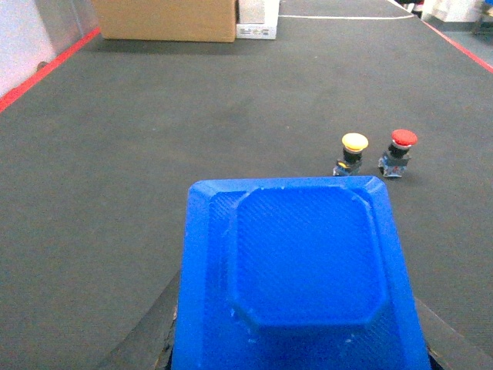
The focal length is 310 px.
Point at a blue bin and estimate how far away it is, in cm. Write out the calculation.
Position in the image: (295, 281)
Endpoints: (182, 273), (406, 273)
Size in the image = 406 − 182 = 224 px
Physical size ≈ 4.7 cm
Distance = focal length × physical size ÷ size in the image = 310 × 4.7 ÷ 224 = 6.5 cm
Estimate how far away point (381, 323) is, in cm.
6.1
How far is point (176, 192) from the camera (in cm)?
50.8
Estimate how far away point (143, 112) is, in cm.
70.8
